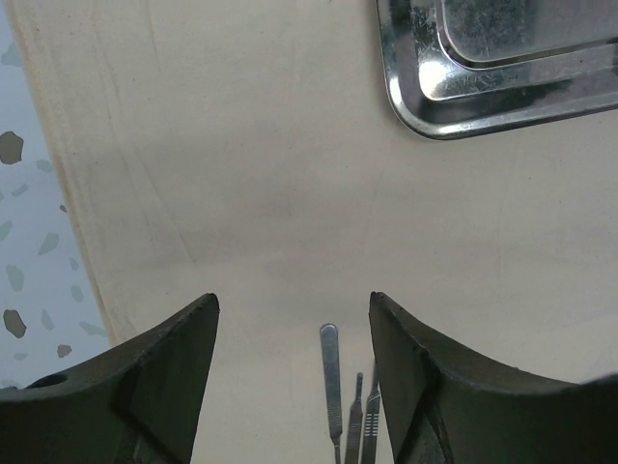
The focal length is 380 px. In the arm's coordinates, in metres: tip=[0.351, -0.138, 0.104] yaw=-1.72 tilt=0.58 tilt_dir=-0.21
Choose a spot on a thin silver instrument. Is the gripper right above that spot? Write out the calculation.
Thin silver instrument: pixel (329, 337)
Spot straight below the gripper: (294, 237)
Offset right in the image ~ 0.024 m
Offset up in the image ~ -0.071 m
Image right, in the arm's axes = (cos(yaw), sin(yaw)) = (cos(-1.72), sin(-1.72)) = (-0.149, -0.989)
Image up, in the arm's axes = (-sin(yaw), cos(yaw)) = (0.989, -0.149)
Move = offset right * image right + offset up * image up = 0.024 * (-0.149, -0.989) + (-0.071) * (0.989, -0.149) = (-0.074, -0.013) m
Target = tip + move = (0.351, -0.138) + (-0.074, -0.013) = (0.277, -0.151) m
Length of the move = sqrt((-0.074)**2 + (-0.013)**2) = 0.075 m
Lined up (within 0.02 m)? 0.075 >= 0.02, so no
